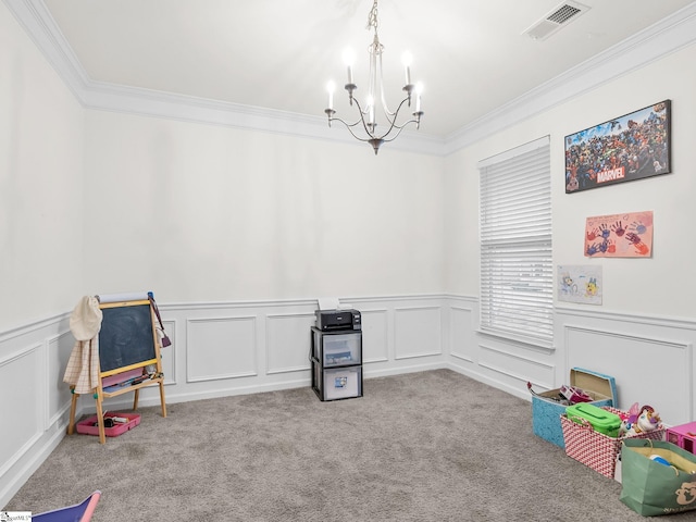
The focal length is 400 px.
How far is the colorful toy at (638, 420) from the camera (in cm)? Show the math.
Opposite edges: (621, 426), (661, 426)
Real size: about 23.8 cm
Size in pixels = 661 - 621 = 40 px
Depth = focal length * real size / size in pixels = 400 * 23.8 / 40 = 238.0 cm
